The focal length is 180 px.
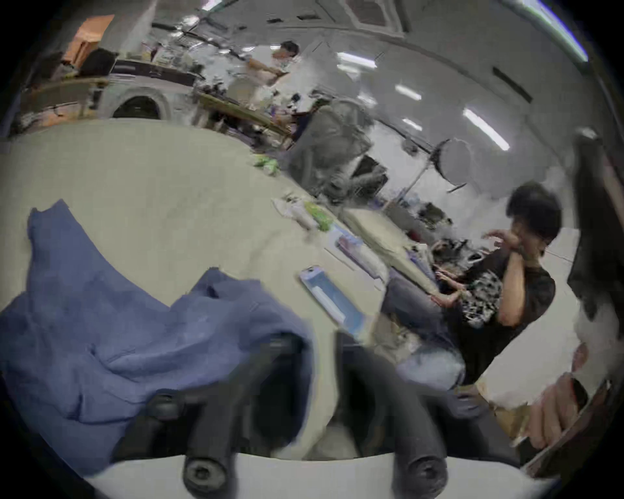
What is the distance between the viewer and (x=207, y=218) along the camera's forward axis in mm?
284

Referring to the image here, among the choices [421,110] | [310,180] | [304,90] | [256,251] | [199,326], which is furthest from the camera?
[304,90]

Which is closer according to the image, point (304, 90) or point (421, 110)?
point (421, 110)

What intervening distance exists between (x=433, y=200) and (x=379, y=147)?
2.431 metres

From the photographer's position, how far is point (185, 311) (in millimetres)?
152

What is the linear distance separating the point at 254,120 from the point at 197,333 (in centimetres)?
153.9

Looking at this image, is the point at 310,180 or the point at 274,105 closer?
the point at 310,180

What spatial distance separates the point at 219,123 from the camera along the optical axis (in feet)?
5.135

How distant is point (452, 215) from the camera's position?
14.593 ft

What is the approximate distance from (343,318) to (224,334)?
0.206 metres

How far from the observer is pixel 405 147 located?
4.963 meters

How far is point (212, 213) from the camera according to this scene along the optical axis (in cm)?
30.2

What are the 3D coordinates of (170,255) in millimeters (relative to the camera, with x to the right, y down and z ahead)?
(-180, 7, 192)

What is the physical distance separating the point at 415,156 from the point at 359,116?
17.946ft

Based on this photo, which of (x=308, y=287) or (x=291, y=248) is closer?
(x=308, y=287)

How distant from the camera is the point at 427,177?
469.2 centimetres

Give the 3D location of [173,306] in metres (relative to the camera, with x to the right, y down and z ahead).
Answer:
(-0.142, 0.058, 0.150)

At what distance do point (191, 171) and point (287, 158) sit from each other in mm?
893

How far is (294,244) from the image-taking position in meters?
0.399

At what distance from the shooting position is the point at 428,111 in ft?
12.459

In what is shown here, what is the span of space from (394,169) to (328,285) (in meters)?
5.978

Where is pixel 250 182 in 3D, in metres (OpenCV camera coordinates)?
(-0.183, -0.202, 0.507)

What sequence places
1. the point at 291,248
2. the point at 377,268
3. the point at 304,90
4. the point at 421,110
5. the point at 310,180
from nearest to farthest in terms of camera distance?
the point at 291,248, the point at 377,268, the point at 310,180, the point at 421,110, the point at 304,90
